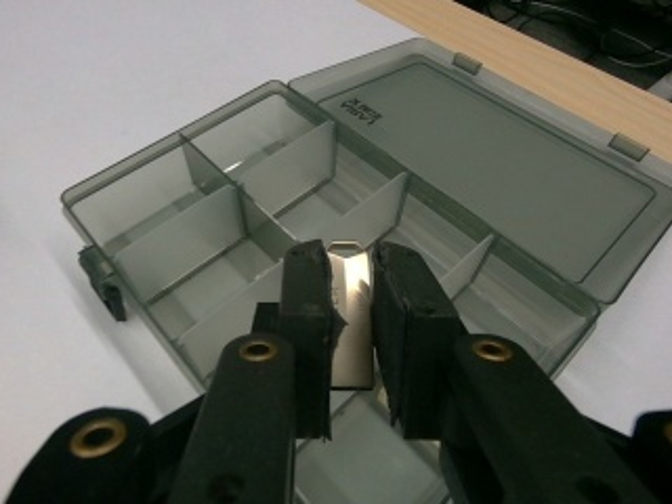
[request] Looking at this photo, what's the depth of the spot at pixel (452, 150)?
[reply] 27.6cm.
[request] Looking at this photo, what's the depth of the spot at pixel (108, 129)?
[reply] 28.3cm.
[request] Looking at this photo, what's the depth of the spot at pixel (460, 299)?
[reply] 22.1cm.
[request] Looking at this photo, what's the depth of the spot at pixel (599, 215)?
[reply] 24.9cm.
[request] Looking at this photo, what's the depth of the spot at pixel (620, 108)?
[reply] 34.5cm.
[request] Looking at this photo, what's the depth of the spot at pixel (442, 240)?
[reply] 23.6cm.
